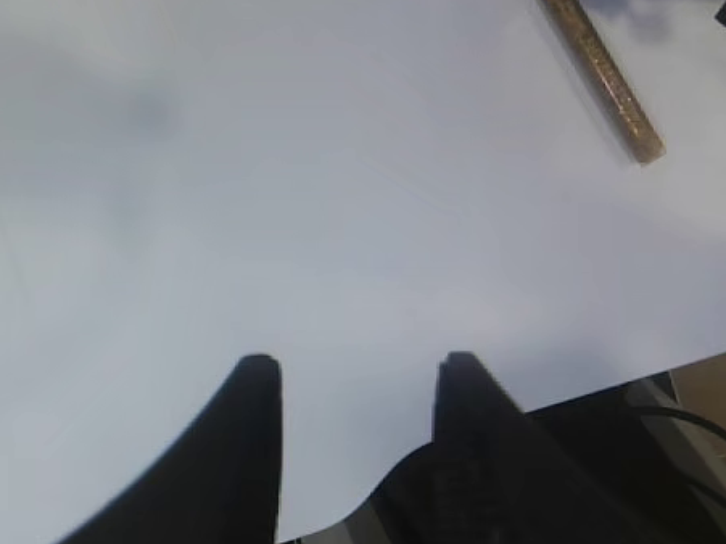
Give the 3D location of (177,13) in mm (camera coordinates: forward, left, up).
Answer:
(357, 86, 120)

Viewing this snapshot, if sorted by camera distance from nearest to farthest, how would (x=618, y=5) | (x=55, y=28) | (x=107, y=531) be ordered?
(x=107, y=531), (x=55, y=28), (x=618, y=5)

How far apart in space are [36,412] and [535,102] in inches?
10.83

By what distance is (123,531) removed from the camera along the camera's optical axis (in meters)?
0.076

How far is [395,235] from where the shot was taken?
38.0 cm

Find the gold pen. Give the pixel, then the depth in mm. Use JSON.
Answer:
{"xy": [586, 41], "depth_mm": 371}

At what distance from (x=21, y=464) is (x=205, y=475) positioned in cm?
31.9

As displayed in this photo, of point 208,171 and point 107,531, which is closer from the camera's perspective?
point 107,531

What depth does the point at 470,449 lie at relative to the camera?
9.5 centimetres

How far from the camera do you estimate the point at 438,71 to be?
37.5cm

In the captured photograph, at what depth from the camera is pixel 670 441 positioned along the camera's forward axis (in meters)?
0.687

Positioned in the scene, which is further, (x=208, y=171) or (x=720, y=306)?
(x=720, y=306)

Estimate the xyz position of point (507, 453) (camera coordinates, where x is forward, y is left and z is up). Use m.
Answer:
(0.090, -0.016, -0.020)

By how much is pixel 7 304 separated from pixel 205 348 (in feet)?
0.297

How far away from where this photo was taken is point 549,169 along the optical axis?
38.7 centimetres

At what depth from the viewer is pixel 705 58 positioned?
0.392 m

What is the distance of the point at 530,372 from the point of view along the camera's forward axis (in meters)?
0.395

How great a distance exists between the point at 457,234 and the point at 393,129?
0.195 ft
